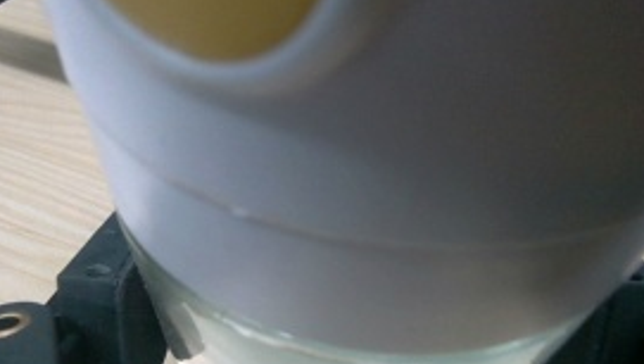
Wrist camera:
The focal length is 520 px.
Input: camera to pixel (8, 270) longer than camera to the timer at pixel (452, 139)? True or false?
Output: True.
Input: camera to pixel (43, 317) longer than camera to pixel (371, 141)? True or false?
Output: True.
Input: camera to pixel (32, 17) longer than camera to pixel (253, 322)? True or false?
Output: True.
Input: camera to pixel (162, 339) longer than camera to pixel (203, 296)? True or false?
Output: True.
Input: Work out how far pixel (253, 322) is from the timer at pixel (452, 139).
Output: 3.5 centimetres.
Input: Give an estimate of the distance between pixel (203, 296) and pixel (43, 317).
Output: 2.1 centimetres.
